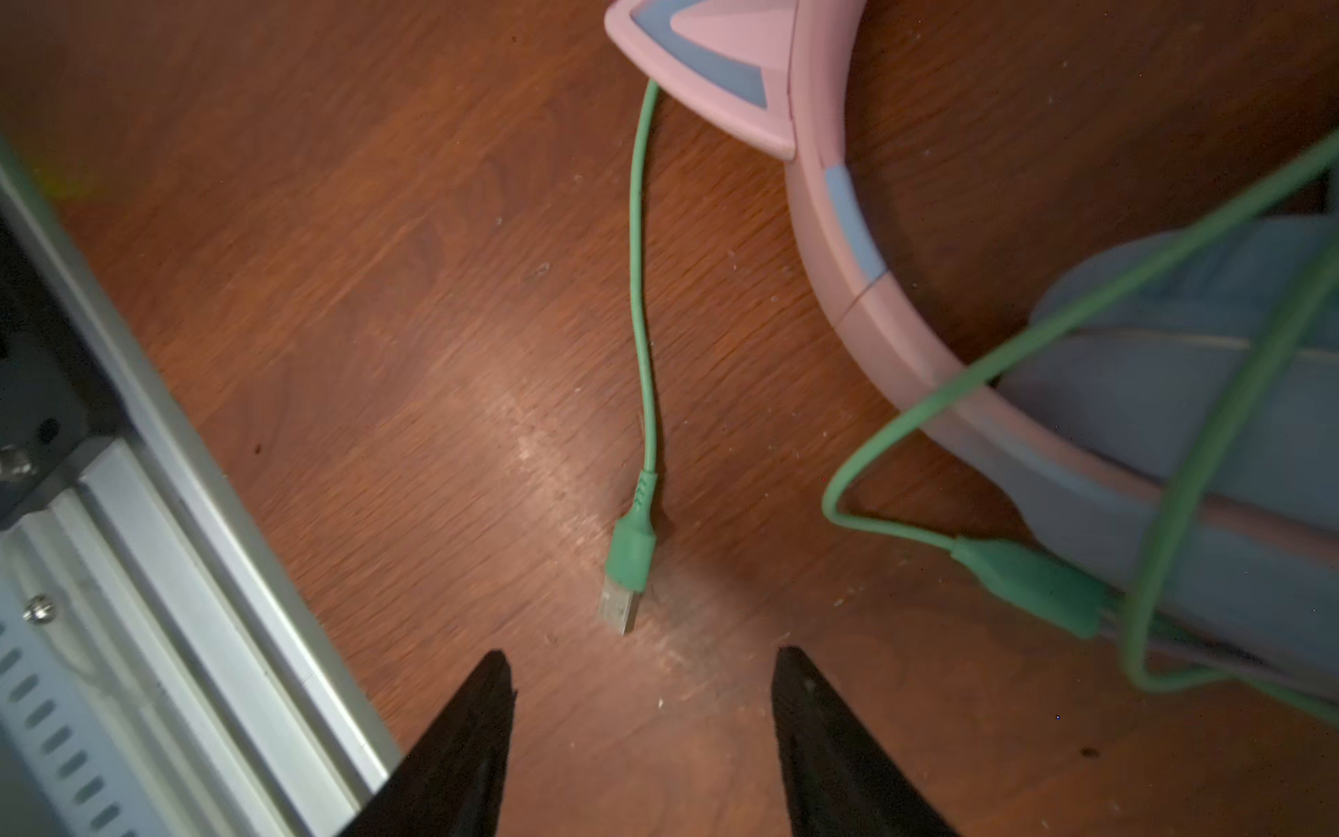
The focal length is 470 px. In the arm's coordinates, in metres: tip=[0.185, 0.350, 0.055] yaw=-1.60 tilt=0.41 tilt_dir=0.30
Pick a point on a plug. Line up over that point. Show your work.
Plug: at (626, 572)
Where the gripper would land: (659, 573)
Offset right in the picture ≈ -0.010 m
Offset up in the picture ≈ 0.002 m
Picture right, in the arm's axes = (cos(yaw), sin(yaw)) = (cos(-1.60), sin(-1.60)) = (-0.029, -1.000)
Picture up, in the arm's axes = (-sin(yaw), cos(yaw)) = (1.000, -0.029)
Move = offset right × picture right + offset up × picture up = -0.010 × (-0.029, -1.000) + 0.002 × (1.000, -0.029) = (0.002, 0.010) m
Target = tip + move = (0.185, 0.350) + (0.002, 0.010) = (0.187, 0.360) m
Length of the move = √(0.002² + 0.010²) = 0.010 m
Lined up before moving (within 0.02 m)? 0.010 < 0.02, so yes
